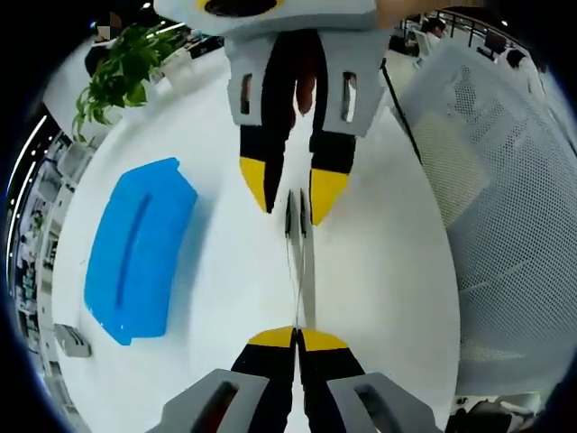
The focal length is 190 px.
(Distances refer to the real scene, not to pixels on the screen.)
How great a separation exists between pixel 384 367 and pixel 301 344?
0.077 m

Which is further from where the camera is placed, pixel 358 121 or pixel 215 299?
pixel 215 299

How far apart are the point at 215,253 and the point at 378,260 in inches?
5.29

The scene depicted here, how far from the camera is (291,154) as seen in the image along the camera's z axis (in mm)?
185

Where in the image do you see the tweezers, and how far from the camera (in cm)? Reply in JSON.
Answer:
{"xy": [298, 262], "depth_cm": 14.4}

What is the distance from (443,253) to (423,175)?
0.082 metres

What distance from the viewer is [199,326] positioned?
0.133 m

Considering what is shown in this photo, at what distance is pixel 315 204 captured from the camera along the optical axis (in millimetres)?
115

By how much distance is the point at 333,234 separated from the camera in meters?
0.148

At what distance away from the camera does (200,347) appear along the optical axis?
12.6 centimetres

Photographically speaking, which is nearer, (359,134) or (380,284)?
(359,134)

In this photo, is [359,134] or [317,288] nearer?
[359,134]

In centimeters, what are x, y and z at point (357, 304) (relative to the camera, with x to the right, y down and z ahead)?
(4.2, 5.0, 12.7)

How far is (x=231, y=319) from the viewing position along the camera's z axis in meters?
0.133

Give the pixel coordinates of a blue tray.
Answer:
(135, 248)

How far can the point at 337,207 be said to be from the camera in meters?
0.156

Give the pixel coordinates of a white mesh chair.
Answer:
[505,180]

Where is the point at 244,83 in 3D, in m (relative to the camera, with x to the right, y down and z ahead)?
(-0.030, -0.085, 0.079)

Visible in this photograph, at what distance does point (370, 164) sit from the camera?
16.9cm
